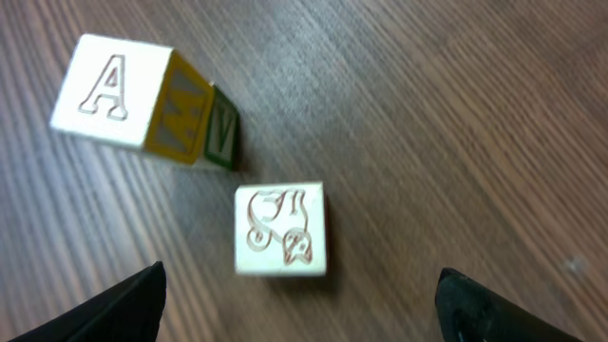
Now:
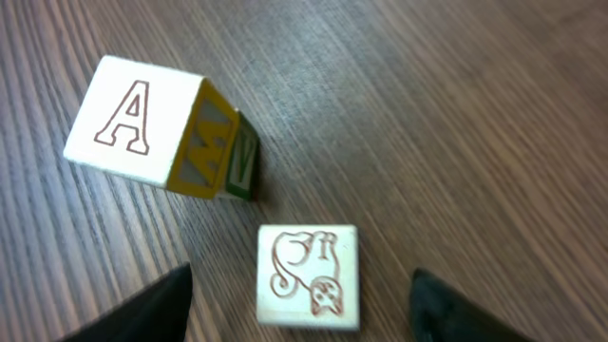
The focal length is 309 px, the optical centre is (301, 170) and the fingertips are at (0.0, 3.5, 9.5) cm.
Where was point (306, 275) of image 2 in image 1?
[278, 228]
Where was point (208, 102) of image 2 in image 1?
[180, 72]
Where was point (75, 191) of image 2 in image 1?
[70, 171]
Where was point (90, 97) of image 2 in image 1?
[73, 71]
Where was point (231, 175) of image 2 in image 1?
[210, 144]
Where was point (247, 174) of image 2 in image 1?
[227, 145]
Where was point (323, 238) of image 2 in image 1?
[293, 195]
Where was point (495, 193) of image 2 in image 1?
[459, 153]
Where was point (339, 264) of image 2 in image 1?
[308, 217]
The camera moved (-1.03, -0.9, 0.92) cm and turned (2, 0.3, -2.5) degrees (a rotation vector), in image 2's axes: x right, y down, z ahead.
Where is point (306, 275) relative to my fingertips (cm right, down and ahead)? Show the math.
In image 1: (278, 228)
Lens distortion: small
With the camera's turn undone = (278, 228) rotated by (-2, -0.3, 2.5) degrees = (273, 238)
Shift in y = 238 - 275 = -37 px
Pixels from centre = 238 - 170 = 68 px
Depth = (focal length × move down - pixels from centre × move ahead) / shift = (309 × (-0.9) - 68 × 0.92) / (-37) = (-278.1 - 62.56) / (-37) = -340.66 / (-37) = 9.2 cm
Right of the camera = (x - centre x) × depth / focal length = (306 - 301) × 9.2 / 309 = 0.1 cm
Down from the camera = (y - centre y) × depth / focal length = (275 - 170) × 9.2 / 309 = 3.1 cm
Offset = (right, down, depth) - fingertips = (0.1, 3.1, 9.2) - (0.0, 3.5, 9.5) = (0.1, -0.4, -0.3) cm
Between the fingers? yes
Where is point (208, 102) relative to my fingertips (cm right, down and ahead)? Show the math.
In image 1: (180, 72)
Lens distortion: small
With the camera's turn undone = (180, 72) rotated by (-2, -0.3, 2.5) degrees = (184, 78)
Shift in x = 184 - 208 = -24 px
Pixels from centre = 184 - 301 = -117 px
Depth = (focal length × move right - pixels from centre × move ahead) / shift = (309 × (-1.03) - (-117) × 0.92) / (-24) = (-318.27 - (-107.64)) / (-24) = -210.63 / (-24) = 8.8 cm
Right of the camera = (x - centre x) × depth / focal length = (208 - 301) × 8.8 / 309 = -2.6 cm
Down from the camera = (y - centre y) × depth / focal length = (102 - 170) × 8.8 / 309 = -1.9 cm
Offset = (right, down, depth) - fingertips = (-2.6, -1.9, 8.8) - (0.0, 3.5, 9.5) = (-2.6, -5.4, -0.7) cm
Between the fingers? no
